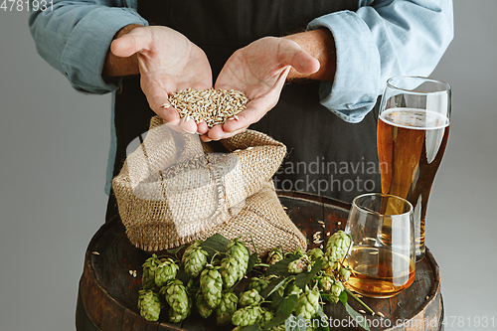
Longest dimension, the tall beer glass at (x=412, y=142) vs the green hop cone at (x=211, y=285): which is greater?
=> tall beer glass
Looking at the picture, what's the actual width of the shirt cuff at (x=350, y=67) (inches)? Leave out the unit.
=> 3.5
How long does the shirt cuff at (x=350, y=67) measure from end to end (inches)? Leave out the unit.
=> 6.4
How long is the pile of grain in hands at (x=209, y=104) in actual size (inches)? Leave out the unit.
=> 4.2
